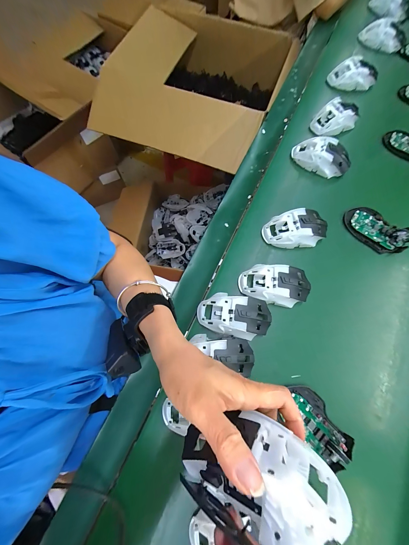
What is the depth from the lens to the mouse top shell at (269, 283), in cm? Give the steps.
Edges: (239, 276), (309, 291)
Actual size parallel to the image plane ≈ 12.3 cm
Apparent size = √((309 − 239)² + (291 − 276)²) = 72 px
Focal length ≈ 200 px
Depth = focal length × actual size ÷ apparent size = 200 × 12.3 ÷ 72 = 34.2 cm
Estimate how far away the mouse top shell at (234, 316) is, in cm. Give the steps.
Edges: (198, 306), (271, 324)
Actual size parallel to the image plane ≈ 12.0 cm
Apparent size = √((271 − 198)² + (324 − 306)²) = 75 px
Depth = focal length × actual size ÷ apparent size = 200 × 12.0 ÷ 75 = 32.0 cm
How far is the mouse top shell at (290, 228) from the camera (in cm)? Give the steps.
Edges: (261, 230), (327, 226)
Actual size parallel to the image plane ≈ 12.3 cm
Apparent size = √((327 − 261)² + (230 − 226)²) = 66 px
Depth = focal length × actual size ÷ apparent size = 200 × 12.3 ÷ 66 = 37.3 cm
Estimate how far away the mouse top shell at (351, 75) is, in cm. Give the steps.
Edges: (327, 76), (377, 76)
Actual size parallel to the image plane ≈ 12.5 cm
Apparent size = 377 − 327 = 50 px
Depth = focal length × actual size ÷ apparent size = 200 × 12.5 ÷ 50 = 50.0 cm
